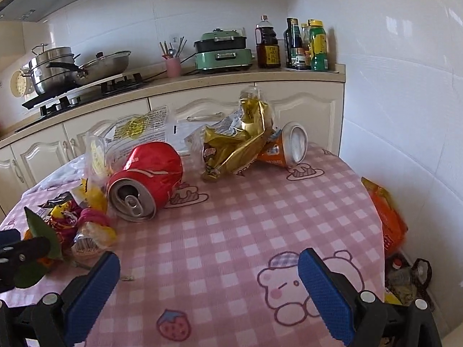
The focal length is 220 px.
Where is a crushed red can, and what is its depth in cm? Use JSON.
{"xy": [146, 183], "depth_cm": 20.6}
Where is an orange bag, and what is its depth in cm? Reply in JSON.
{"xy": [387, 215], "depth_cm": 60.0}
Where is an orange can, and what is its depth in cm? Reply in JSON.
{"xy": [283, 147], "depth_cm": 25.2}
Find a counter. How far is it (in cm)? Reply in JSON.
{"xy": [172, 82], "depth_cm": 76.5}
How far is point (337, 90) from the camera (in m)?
0.770
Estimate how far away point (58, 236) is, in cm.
17.3
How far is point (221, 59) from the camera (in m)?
0.809
